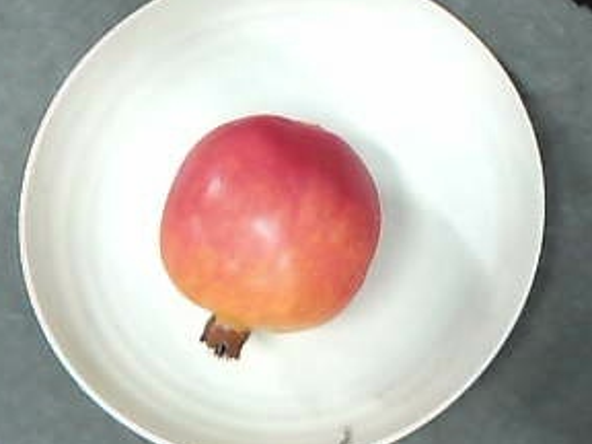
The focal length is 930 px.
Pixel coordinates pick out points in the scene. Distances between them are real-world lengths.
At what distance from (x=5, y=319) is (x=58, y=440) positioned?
0.181ft

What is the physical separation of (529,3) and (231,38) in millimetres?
127

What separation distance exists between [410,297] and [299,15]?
0.126m

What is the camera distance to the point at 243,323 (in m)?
0.328

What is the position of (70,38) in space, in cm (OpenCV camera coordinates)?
(-9.9, -8.1, 41.7)

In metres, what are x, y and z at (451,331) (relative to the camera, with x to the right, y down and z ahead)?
(0.059, 0.042, 0.350)

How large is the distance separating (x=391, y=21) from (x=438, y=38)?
0.021m

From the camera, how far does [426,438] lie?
349mm

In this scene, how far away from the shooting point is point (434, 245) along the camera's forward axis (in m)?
0.370

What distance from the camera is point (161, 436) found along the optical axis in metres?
0.338

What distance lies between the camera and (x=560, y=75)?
1.269 feet

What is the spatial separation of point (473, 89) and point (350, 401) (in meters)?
0.133

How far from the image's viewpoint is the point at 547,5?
39.6cm

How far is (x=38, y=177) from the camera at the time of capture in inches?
14.64

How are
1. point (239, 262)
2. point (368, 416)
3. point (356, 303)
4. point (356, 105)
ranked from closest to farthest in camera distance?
point (239, 262)
point (368, 416)
point (356, 303)
point (356, 105)

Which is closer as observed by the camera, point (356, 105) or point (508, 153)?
point (508, 153)

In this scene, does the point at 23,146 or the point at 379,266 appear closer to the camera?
the point at 379,266

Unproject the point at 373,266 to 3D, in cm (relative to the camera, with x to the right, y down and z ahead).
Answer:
(3.1, 1.8, 37.1)

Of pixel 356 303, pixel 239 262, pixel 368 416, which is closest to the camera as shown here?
pixel 239 262

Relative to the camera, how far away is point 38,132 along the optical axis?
405 millimetres

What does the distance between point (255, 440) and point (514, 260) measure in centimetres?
11.8

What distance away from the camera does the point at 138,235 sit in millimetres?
380

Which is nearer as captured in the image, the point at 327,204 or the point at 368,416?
the point at 327,204
